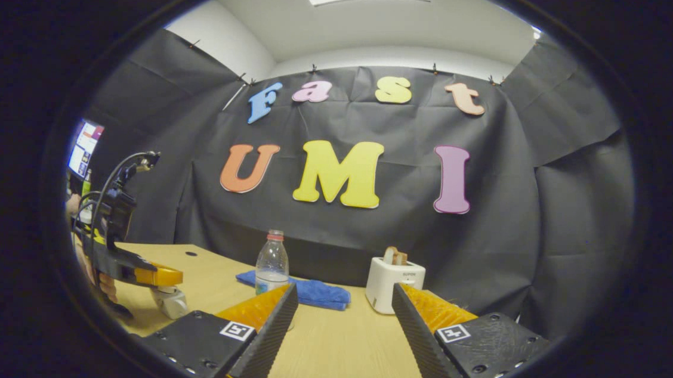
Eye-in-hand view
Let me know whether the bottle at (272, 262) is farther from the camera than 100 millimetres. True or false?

True.

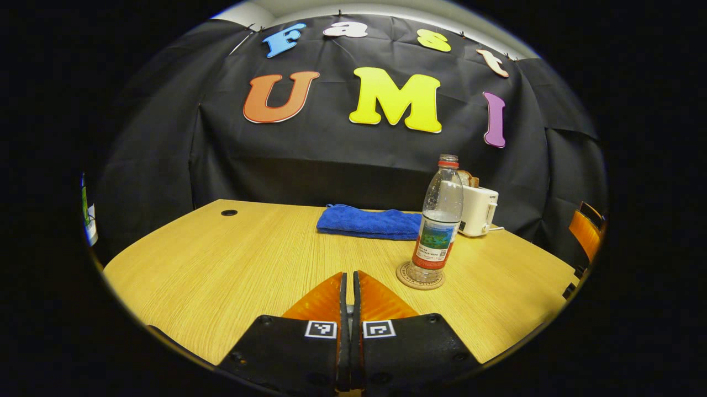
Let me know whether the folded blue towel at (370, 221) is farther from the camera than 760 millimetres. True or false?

False.

